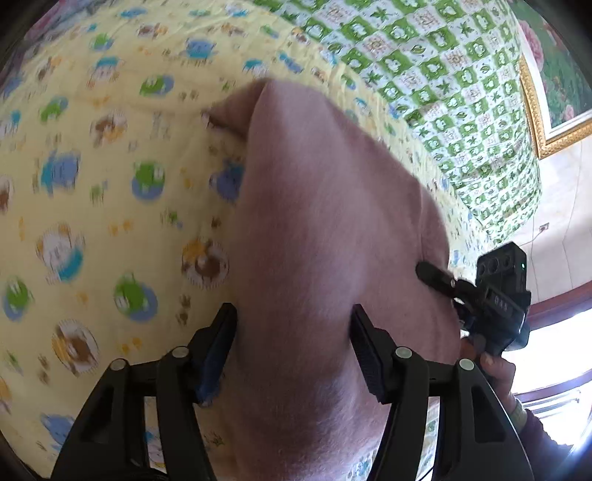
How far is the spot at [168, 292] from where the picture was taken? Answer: 113 mm
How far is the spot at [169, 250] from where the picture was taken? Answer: 118 mm
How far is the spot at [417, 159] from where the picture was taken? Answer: 341 mm
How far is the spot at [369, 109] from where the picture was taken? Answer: 270 mm
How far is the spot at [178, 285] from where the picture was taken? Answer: 117 mm
